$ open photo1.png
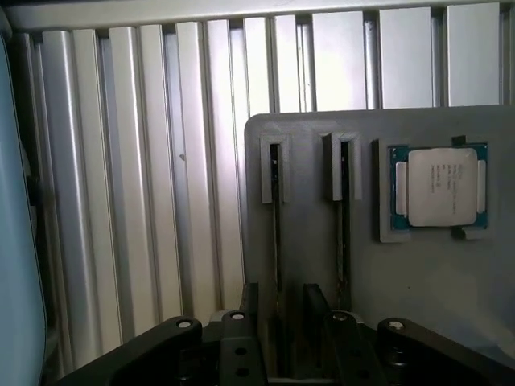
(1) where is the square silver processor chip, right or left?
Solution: right
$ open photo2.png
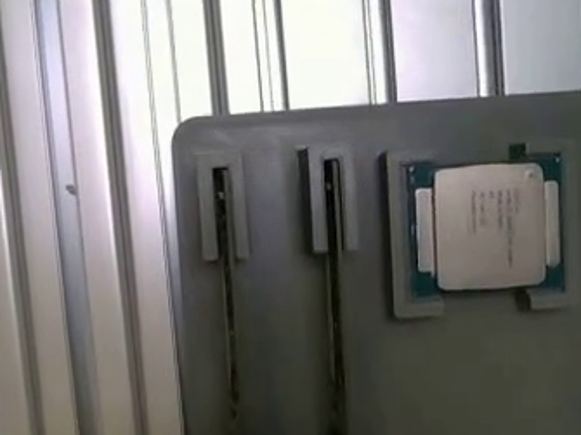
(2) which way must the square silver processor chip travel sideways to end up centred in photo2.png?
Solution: left
